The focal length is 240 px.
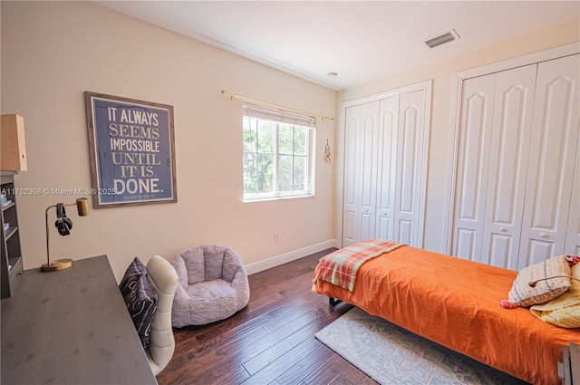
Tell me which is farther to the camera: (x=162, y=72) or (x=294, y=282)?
(x=294, y=282)

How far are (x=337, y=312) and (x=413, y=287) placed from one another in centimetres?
85

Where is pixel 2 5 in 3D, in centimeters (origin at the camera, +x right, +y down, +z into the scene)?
(-194, -126, 164)

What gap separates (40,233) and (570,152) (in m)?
4.50

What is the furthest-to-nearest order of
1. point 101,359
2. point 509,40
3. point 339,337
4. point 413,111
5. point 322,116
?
point 322,116 → point 413,111 → point 509,40 → point 339,337 → point 101,359

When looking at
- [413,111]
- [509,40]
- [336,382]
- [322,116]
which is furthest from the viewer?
[322,116]

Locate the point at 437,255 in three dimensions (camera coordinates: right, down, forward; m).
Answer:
(1.46, 0.62, 2.42)

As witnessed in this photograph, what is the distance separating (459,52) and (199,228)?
347cm

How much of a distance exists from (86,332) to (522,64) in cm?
385

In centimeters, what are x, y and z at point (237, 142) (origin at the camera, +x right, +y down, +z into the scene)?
(-61, -59, 286)

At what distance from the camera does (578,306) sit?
1.28 metres

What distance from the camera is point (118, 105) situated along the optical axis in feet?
6.80

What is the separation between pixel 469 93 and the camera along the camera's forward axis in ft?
8.91

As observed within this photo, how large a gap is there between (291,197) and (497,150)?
243 centimetres

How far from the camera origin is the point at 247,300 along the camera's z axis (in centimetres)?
236

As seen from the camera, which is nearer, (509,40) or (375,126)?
(509,40)

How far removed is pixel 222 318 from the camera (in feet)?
7.08

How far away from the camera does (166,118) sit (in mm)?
2332

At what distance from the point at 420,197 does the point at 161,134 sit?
3.08m

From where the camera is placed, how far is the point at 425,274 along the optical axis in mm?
1927

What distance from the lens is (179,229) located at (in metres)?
2.52

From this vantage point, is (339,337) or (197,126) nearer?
(339,337)

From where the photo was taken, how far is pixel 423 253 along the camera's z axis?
97.0 inches
